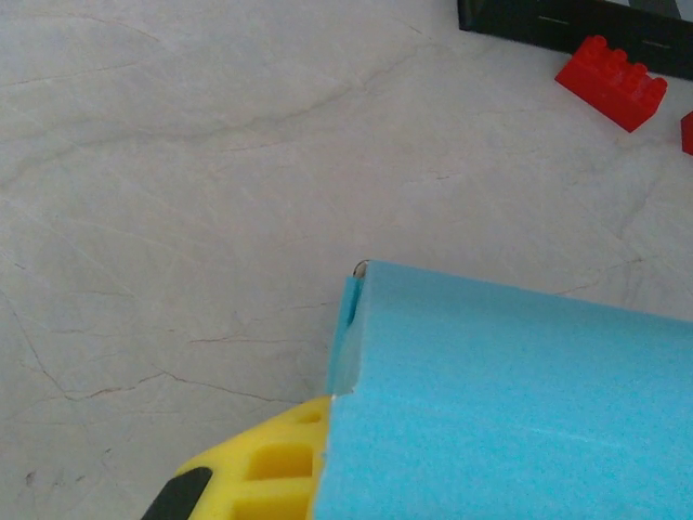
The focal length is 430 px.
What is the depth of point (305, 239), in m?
0.21
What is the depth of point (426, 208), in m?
0.23
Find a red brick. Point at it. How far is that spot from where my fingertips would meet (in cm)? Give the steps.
Where the fingertips would meet: at (343, 422), depth ≈ 9.3 cm
Red brick: at (610, 81), depth ≈ 27.3 cm
Ahead = object depth - fingertip depth = 27.3 - 9.3 = 18.0 cm
Right of the fingertips ≈ 17.5 cm
Down from the fingertips ≈ -15.2 cm
Total distance = sqrt(ahead^2 + right^2 + down^2) = sqrt(18.0^2 + 17.5^2 + (-15.2)^2) = 29.3 cm
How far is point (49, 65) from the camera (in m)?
0.22
